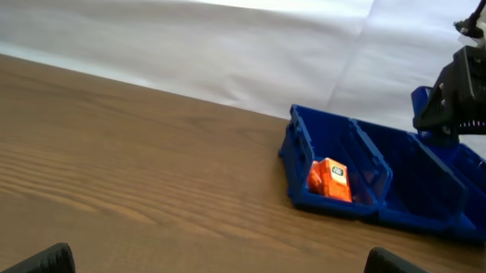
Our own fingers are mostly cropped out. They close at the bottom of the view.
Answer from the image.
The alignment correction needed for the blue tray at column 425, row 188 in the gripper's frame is 27.3 cm right and 15.2 cm down.
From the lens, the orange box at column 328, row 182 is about 38.3 cm away.
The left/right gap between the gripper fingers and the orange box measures 12.9 cm right.
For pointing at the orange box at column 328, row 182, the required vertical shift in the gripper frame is down.
